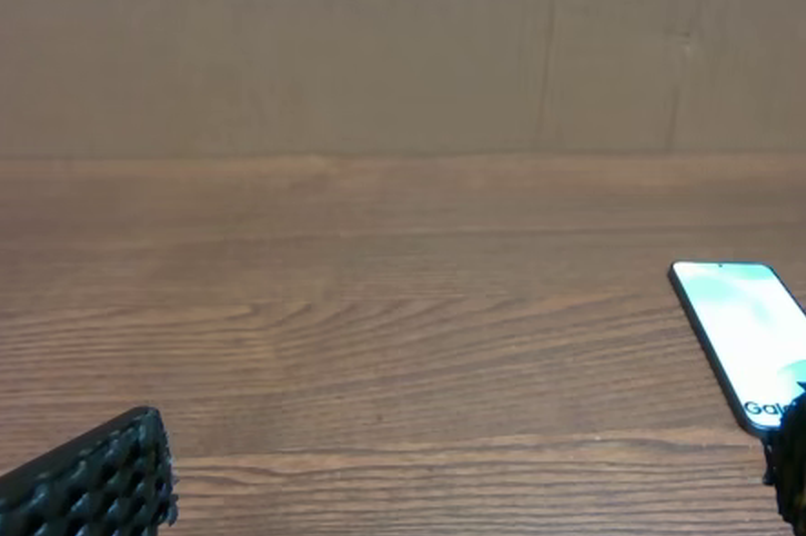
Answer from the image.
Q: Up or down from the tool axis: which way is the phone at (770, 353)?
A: The gripper should go down.
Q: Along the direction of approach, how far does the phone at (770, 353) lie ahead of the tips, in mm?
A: Still 215mm.
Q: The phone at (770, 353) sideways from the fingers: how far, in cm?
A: 18.9cm to the right or so.
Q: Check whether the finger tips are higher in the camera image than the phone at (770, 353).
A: No.
